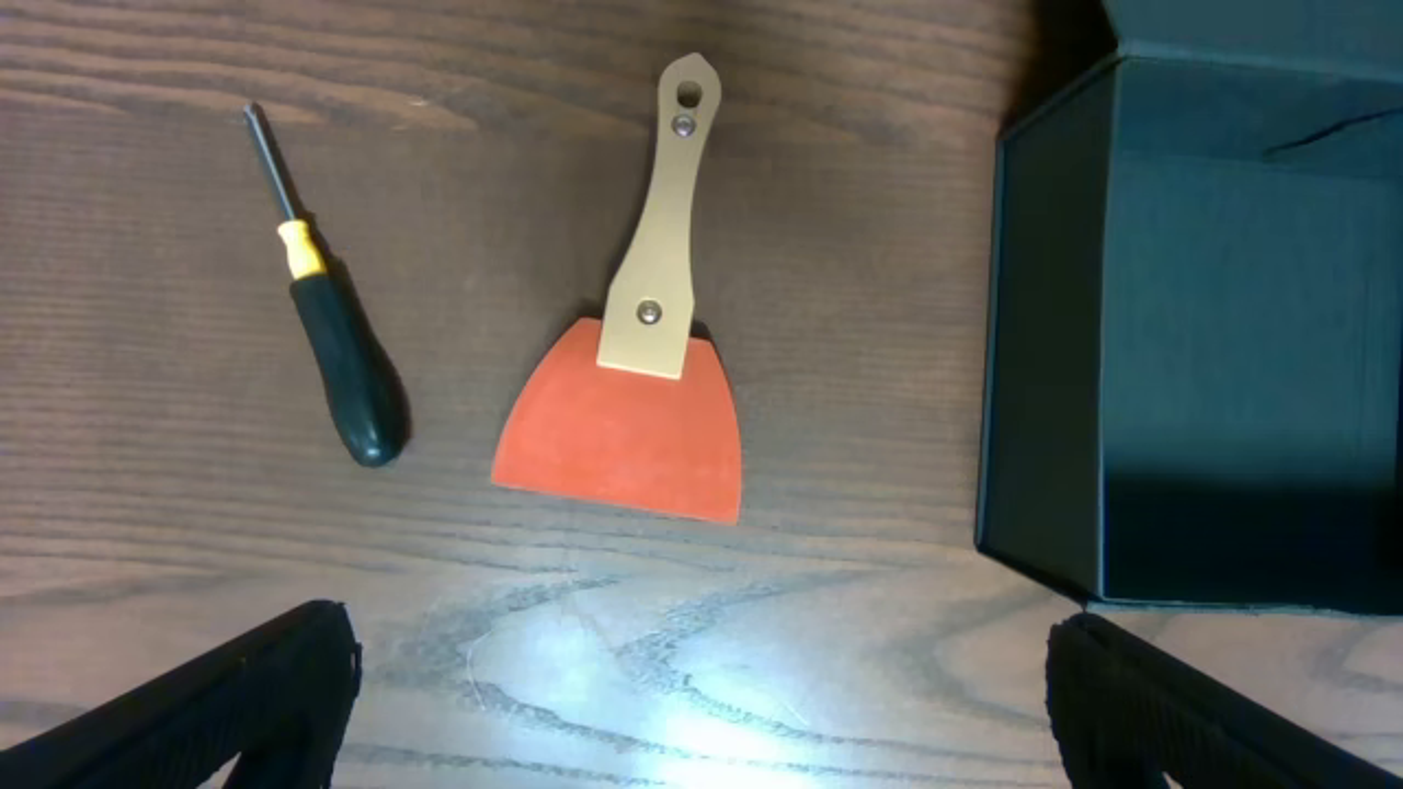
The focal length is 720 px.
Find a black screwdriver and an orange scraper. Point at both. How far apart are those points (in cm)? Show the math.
Black screwdriver: pixel (329, 329), depth ≈ 26.7 cm
Orange scraper: pixel (636, 395), depth ≈ 27.8 cm
Offset across the image ≈ 11.7 cm
Depth offset = 27.8 − 26.7 = 1.1 cm
Straight-line distance = √(offset across the image² + depth offset²) = √(11.7² + 1.1²) = 11.8 cm
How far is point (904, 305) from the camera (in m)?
0.303
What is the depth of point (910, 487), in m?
0.303
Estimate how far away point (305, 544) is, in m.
0.281
